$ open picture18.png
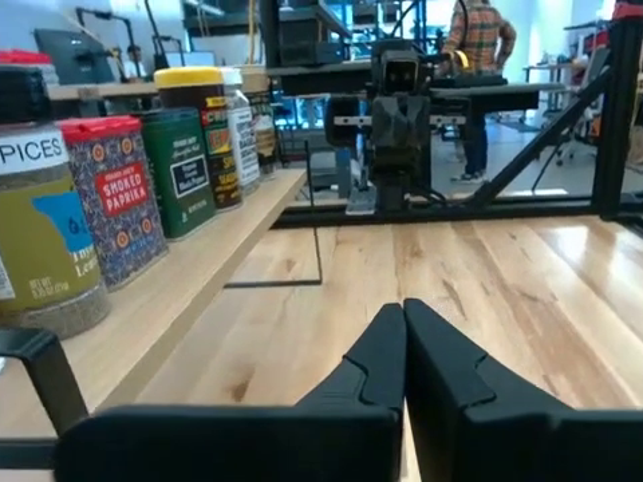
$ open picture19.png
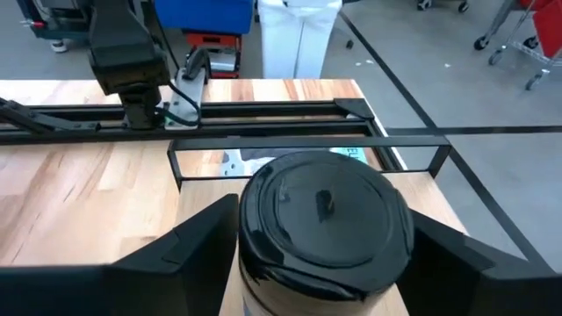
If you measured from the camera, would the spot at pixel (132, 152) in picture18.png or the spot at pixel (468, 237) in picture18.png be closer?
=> The spot at pixel (132, 152) in picture18.png
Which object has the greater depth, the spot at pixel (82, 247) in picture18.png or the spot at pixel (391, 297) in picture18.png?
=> The spot at pixel (391, 297) in picture18.png
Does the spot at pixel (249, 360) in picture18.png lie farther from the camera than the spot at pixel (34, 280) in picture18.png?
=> Yep
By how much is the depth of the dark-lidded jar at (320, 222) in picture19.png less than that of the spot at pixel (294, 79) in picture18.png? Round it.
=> 44 inches
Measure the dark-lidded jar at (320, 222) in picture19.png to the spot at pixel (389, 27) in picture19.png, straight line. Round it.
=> 132 inches
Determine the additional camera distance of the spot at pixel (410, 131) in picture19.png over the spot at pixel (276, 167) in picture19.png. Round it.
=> 64 inches
